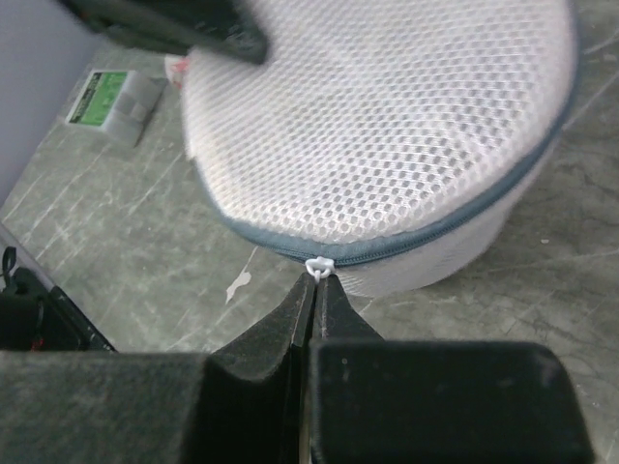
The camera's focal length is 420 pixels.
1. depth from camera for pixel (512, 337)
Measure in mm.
247 mm
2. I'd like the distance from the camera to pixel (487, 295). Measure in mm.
262 mm
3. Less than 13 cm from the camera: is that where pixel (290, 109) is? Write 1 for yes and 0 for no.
0
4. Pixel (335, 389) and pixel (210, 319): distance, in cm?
36.3 cm
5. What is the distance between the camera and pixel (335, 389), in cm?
3.1 cm
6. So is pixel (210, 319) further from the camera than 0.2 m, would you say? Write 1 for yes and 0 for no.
1
